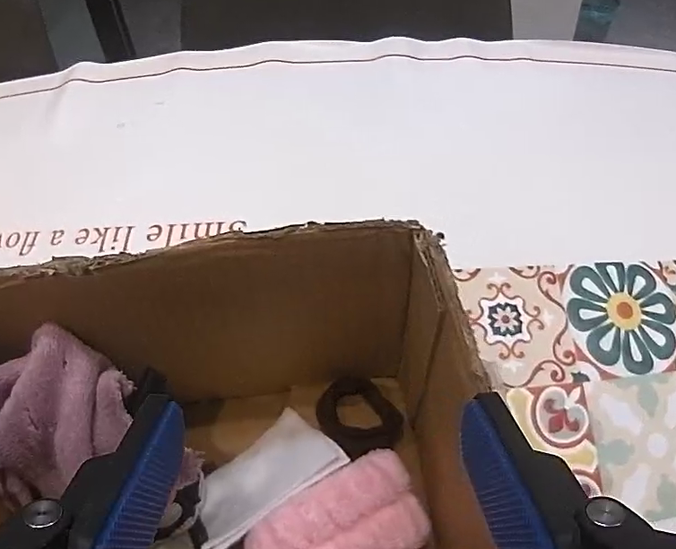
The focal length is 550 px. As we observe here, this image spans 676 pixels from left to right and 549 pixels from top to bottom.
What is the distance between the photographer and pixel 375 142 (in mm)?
466

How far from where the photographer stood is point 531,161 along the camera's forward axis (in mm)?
445

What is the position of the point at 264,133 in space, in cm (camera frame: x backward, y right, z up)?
(-47.9, -6.6, 12.6)

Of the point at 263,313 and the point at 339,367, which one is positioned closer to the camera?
the point at 263,313

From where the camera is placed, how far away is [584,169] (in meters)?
0.439

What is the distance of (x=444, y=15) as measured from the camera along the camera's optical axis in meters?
0.560

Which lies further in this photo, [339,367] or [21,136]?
[21,136]

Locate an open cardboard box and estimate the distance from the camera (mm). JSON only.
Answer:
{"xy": [188, 287], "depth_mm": 230}

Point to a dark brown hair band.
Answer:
(359, 408)

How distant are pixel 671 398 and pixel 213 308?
0.299 metres

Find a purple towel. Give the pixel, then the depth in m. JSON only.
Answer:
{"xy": [45, 404], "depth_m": 0.218}

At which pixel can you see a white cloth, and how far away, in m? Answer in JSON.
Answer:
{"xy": [273, 471], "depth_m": 0.265}

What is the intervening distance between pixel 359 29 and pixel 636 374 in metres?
0.454

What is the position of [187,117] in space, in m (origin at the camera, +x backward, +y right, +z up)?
(-0.498, -0.142, 0.149)

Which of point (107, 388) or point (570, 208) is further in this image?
point (570, 208)

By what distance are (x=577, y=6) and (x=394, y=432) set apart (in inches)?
56.17

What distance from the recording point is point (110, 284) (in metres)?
0.221

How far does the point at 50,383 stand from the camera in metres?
0.221

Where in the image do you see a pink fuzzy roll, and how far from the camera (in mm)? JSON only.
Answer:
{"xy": [337, 521], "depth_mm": 231}

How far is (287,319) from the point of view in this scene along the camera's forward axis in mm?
261

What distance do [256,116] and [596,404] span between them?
0.375m

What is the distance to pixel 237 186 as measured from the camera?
1.454ft
